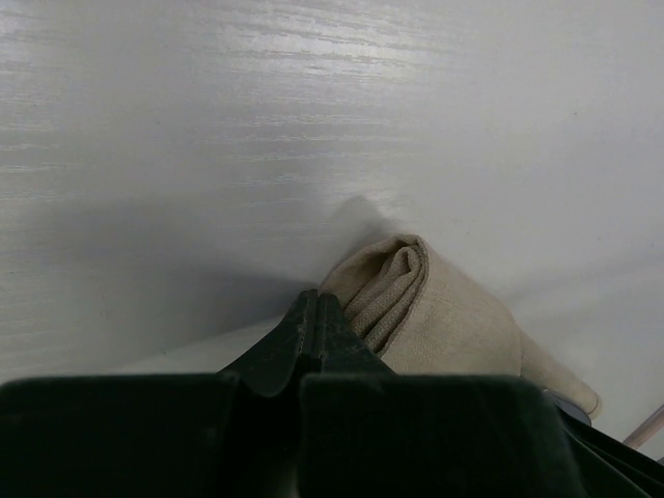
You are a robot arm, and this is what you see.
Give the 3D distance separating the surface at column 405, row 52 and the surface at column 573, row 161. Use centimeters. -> 10.4cm.
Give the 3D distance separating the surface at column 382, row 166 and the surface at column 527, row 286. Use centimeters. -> 12.0cm.
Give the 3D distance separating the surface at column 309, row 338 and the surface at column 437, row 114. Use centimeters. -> 8.8cm.
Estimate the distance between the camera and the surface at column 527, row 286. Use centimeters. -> 20.9cm.
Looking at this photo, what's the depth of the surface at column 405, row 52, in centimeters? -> 12.2cm.
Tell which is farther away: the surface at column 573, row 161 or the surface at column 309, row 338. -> The surface at column 573, row 161.
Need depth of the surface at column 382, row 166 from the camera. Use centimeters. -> 13.7cm.
